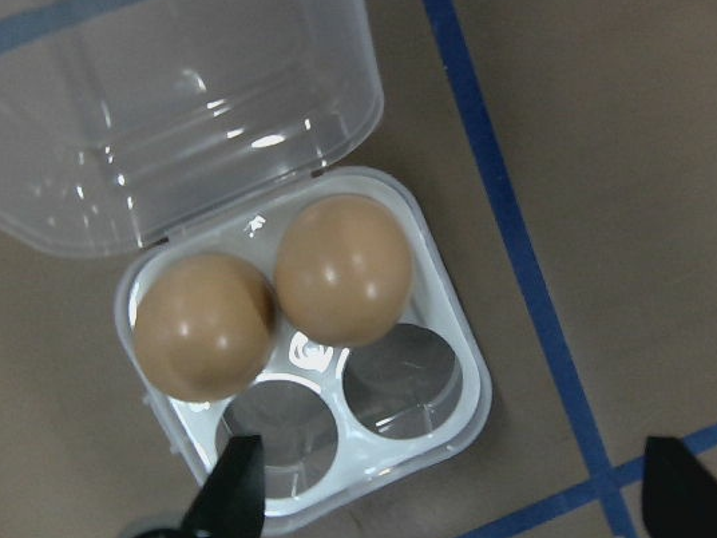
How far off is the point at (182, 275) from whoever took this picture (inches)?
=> Approximately 6.9 in
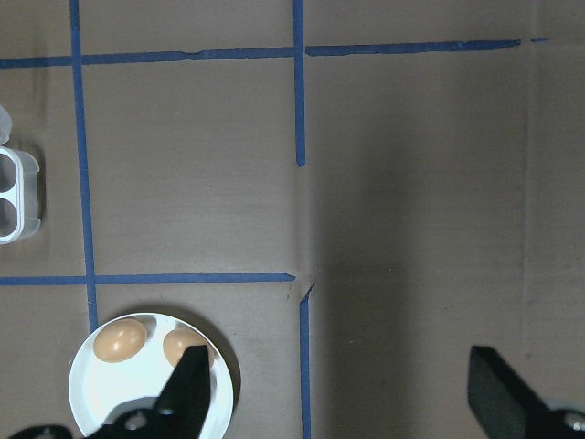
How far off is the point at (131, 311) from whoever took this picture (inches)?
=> Approximately 18.5 in
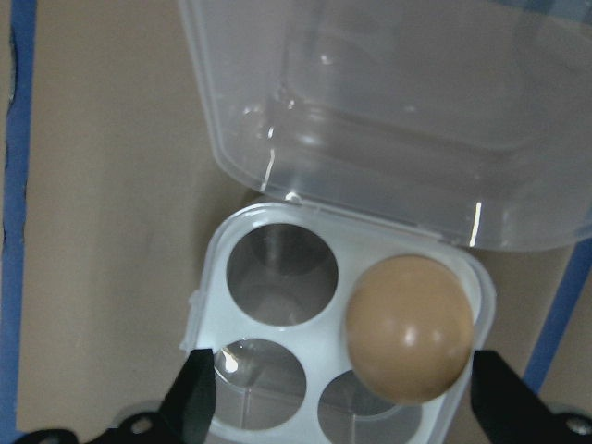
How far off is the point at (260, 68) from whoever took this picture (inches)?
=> Approximately 6.5 in
